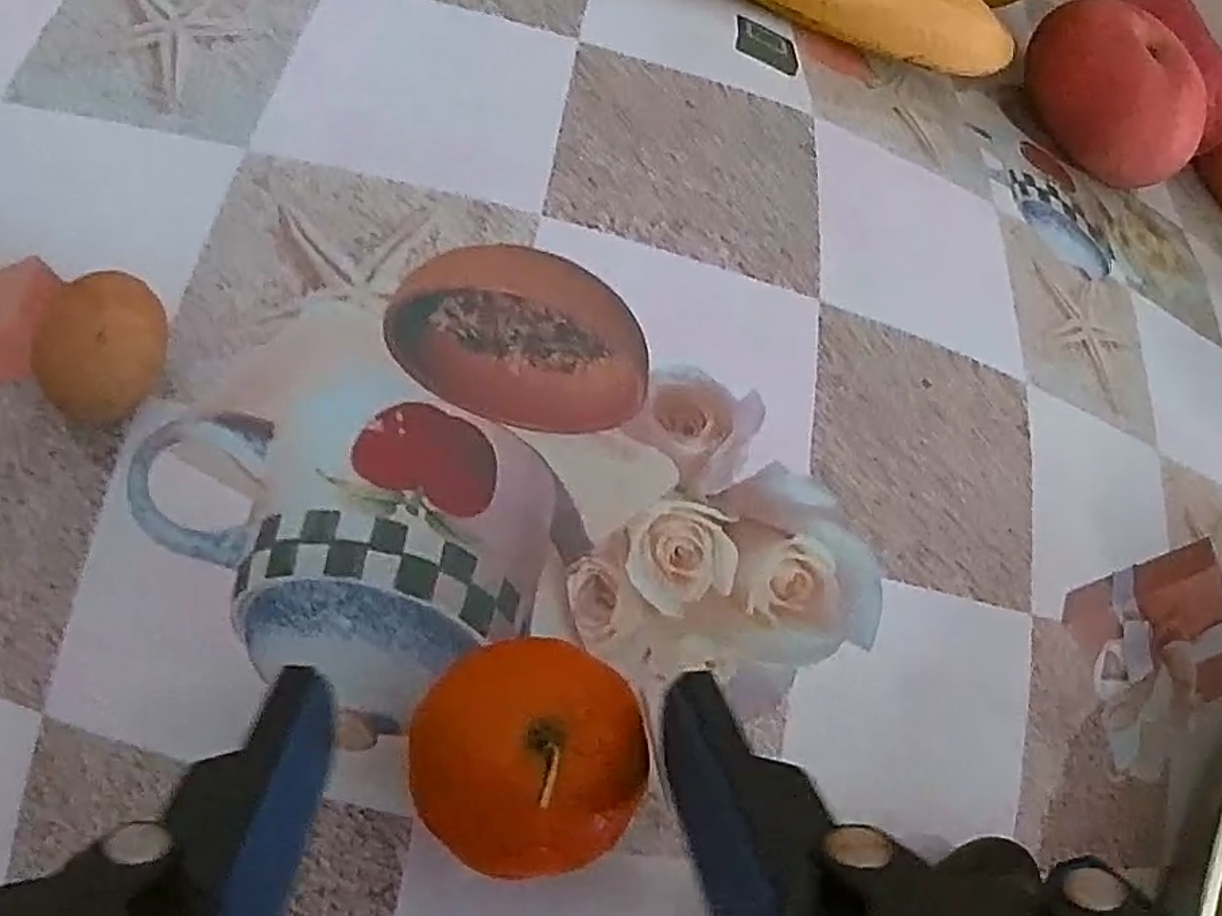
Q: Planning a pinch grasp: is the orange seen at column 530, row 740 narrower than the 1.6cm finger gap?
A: no
